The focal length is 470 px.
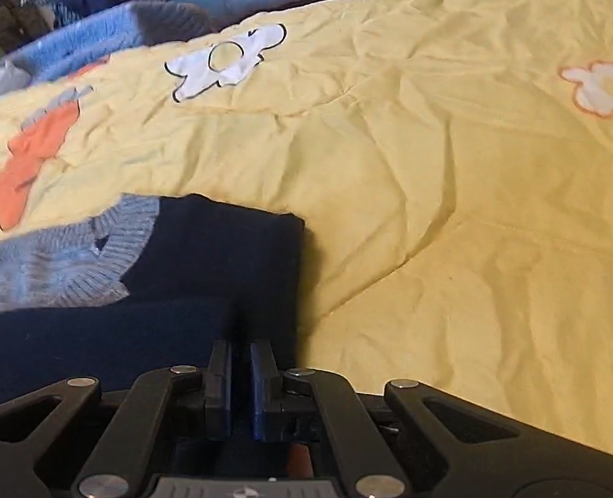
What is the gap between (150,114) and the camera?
1.093 ft

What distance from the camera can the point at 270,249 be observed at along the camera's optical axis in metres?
0.216

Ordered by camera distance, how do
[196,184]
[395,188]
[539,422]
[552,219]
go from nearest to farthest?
[539,422] → [552,219] → [395,188] → [196,184]

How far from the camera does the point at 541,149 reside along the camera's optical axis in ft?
0.702

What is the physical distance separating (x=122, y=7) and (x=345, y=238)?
22.31 inches

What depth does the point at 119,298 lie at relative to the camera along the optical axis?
0.228 meters

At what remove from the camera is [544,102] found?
0.232 metres

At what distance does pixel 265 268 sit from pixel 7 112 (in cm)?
45.5

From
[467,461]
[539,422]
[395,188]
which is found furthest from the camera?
[395,188]

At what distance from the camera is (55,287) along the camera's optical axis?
0.248 metres

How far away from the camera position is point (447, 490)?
0.057 meters

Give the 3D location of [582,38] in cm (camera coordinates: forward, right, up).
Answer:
(25.9, 19.5, 14.0)

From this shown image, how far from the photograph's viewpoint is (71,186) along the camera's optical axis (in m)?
0.308

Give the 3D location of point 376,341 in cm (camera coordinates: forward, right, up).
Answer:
(18.0, 2.8, -3.6)

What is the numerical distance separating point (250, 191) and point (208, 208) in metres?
0.024

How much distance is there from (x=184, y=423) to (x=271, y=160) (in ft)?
0.636

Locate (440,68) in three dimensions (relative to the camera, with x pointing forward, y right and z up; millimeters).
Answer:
(273, 87, 112)

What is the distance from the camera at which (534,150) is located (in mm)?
214

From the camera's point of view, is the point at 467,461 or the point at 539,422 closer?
the point at 467,461

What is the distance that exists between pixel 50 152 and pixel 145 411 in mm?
346

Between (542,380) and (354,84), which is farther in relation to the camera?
(354,84)

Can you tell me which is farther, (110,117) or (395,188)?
(110,117)

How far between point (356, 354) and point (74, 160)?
27.2 centimetres
